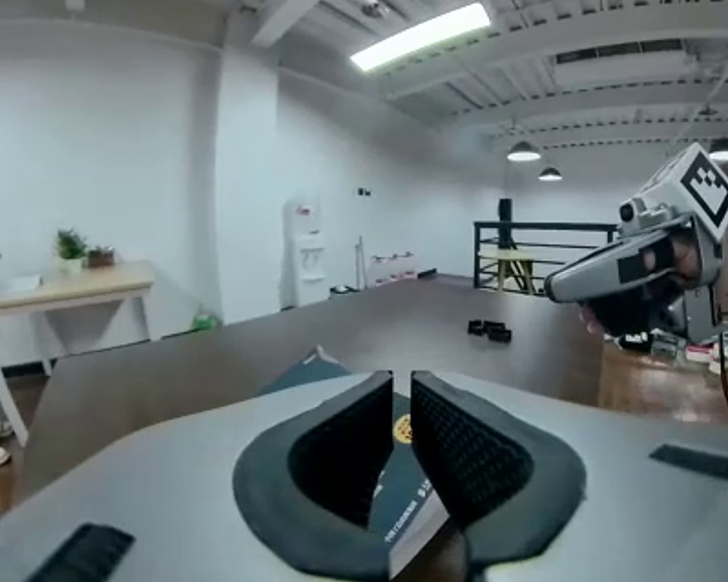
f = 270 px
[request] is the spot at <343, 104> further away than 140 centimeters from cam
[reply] Yep.
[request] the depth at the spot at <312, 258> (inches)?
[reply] About 104.0 inches.
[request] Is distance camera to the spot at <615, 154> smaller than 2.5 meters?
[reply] Nope.
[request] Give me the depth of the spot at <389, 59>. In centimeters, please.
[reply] About 175.2 centimeters.
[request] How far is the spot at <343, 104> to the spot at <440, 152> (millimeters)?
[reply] About 2150 millimeters.
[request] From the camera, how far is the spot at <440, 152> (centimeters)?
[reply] About 423.5 centimeters.
